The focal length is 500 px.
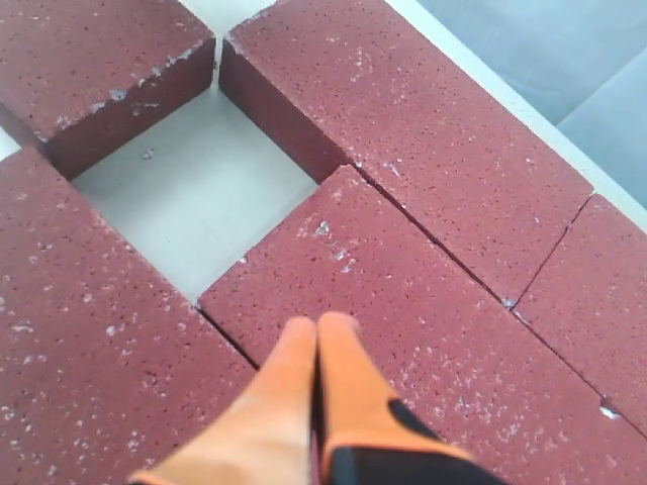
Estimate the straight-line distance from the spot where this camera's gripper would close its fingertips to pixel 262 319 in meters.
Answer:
0.13

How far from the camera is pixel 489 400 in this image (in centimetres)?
25.6

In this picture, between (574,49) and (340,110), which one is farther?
(574,49)

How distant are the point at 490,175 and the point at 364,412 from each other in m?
0.26

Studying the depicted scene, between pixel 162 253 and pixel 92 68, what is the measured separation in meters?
0.11

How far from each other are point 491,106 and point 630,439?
0.21 meters

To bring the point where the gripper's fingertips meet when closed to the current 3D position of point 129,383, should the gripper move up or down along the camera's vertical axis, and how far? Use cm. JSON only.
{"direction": "down", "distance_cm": 3.7}

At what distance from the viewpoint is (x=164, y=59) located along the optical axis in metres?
0.28

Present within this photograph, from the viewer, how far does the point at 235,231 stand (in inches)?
12.12

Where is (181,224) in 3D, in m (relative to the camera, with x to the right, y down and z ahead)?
(-0.085, 0.002, 0.301)

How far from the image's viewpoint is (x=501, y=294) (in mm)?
282

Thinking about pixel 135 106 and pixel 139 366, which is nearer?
pixel 139 366

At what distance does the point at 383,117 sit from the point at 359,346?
0.23 meters

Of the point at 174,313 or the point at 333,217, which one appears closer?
the point at 174,313

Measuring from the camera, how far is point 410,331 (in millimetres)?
260

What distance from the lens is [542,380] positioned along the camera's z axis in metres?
0.27

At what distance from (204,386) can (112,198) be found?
0.14m

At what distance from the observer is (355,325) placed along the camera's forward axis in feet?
0.83

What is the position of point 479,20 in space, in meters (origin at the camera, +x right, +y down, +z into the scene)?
(0.132, -0.170, 0.424)

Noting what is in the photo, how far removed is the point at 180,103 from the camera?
328 mm

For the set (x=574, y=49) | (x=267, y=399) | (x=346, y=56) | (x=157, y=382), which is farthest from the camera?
(x=574, y=49)

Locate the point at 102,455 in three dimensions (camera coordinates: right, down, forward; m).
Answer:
(-0.088, 0.094, 0.201)

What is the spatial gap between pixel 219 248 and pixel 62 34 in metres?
0.14

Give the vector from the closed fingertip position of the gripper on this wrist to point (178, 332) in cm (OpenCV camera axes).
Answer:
(-6.5, 1.9, 10.7)

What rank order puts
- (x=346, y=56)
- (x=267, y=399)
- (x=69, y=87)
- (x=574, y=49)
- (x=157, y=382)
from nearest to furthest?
(x=267, y=399) → (x=157, y=382) → (x=69, y=87) → (x=346, y=56) → (x=574, y=49)

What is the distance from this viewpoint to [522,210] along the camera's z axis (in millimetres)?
309

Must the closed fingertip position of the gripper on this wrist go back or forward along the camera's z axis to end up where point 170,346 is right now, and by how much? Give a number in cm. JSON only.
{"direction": "forward", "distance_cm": 10.4}
